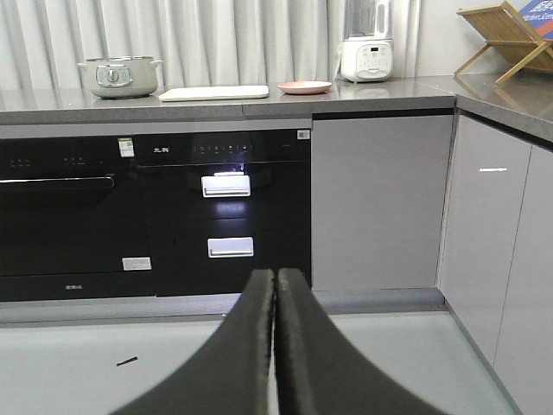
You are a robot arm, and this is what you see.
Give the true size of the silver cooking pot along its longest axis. 24.9 centimetres
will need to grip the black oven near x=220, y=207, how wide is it 57.1 centimetres
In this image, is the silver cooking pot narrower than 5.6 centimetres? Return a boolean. False
